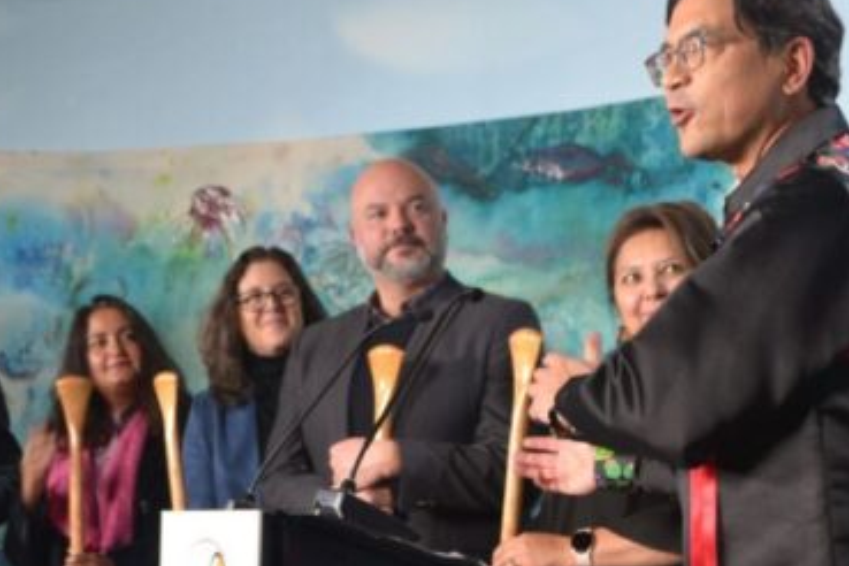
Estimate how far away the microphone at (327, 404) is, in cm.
216.8
